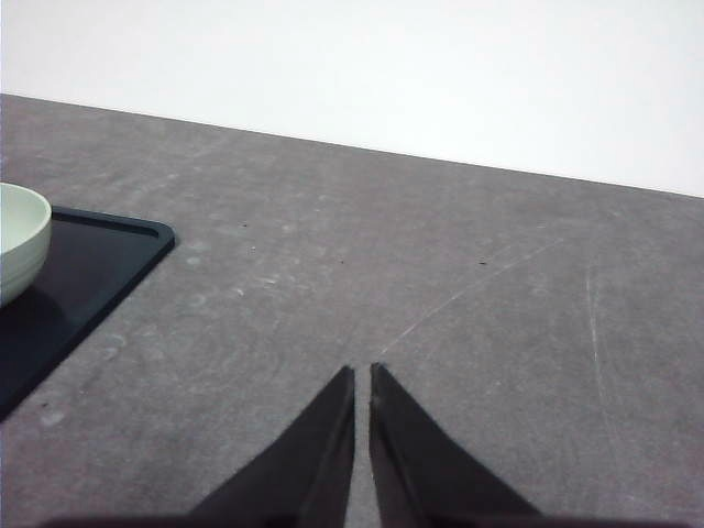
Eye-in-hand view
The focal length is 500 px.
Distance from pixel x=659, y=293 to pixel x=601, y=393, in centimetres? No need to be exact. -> roughly 18 cm
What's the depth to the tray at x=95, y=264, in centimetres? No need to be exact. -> roughly 38 cm
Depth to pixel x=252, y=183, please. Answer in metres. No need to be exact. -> roughly 0.57 m
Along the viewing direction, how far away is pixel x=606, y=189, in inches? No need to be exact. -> roughly 27 in
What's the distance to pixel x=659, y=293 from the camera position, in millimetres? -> roughly 454 mm
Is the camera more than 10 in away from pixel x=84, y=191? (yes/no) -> yes
